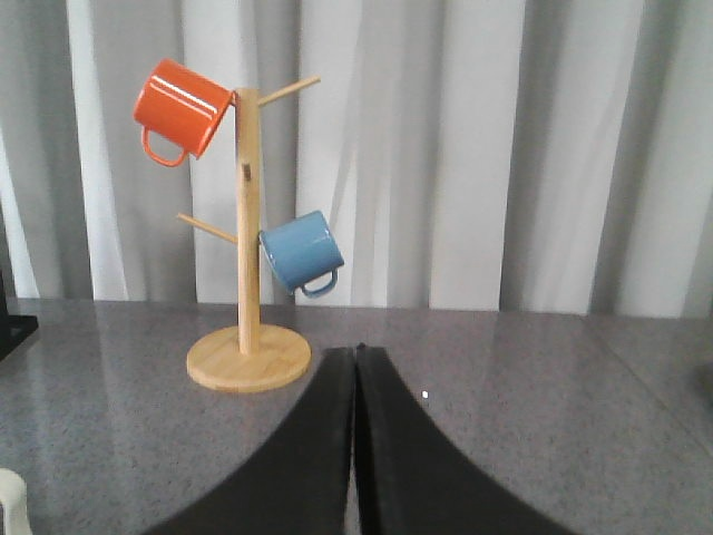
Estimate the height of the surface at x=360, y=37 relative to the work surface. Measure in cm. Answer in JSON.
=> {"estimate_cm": 33.9}
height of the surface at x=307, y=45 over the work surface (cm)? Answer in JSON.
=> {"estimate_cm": 32.8}
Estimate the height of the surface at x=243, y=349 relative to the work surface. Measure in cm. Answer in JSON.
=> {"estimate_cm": 1.6}
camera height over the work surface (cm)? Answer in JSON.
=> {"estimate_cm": 31.7}
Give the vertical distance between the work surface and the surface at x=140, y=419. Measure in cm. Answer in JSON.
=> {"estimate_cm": 0.0}
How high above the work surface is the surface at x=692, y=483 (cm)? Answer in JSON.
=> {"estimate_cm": 0.0}
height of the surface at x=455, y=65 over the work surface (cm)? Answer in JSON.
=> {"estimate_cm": 31.4}
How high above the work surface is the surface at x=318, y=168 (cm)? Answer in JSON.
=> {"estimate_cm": 18.6}
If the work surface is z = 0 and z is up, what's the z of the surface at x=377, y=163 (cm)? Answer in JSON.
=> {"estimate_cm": 19.6}
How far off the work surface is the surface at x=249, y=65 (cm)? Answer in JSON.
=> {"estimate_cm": 30.4}
